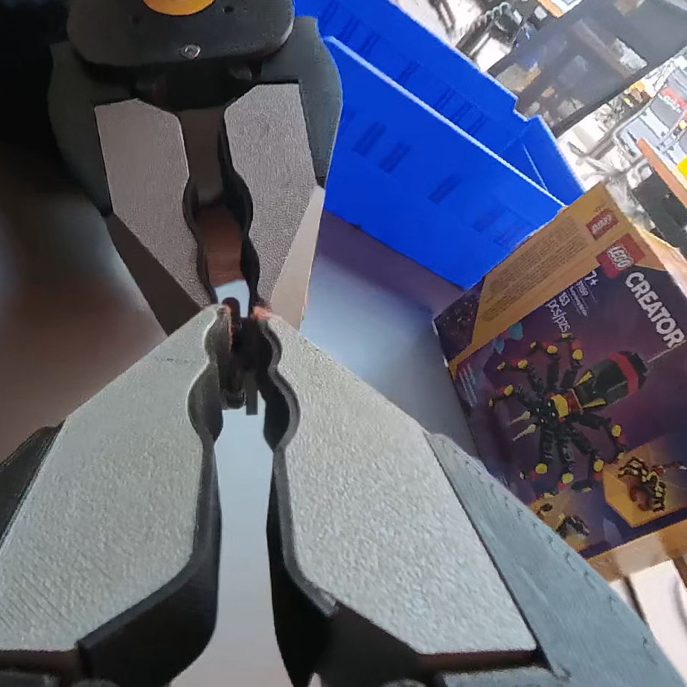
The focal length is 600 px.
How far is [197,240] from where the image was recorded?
0.162 meters

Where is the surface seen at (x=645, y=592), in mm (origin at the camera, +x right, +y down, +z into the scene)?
(186, 161, 411)

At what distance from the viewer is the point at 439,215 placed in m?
0.475

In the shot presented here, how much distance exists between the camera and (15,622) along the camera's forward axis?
6.0 cm

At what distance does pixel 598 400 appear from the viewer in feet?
1.132

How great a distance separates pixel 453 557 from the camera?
0.077 meters

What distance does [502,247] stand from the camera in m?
0.503

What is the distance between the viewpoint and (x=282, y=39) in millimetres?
197

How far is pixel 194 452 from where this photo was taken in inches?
3.48

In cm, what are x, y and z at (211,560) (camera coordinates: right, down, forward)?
(-1.8, 2.8, 7.4)

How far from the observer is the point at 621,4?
162.0cm
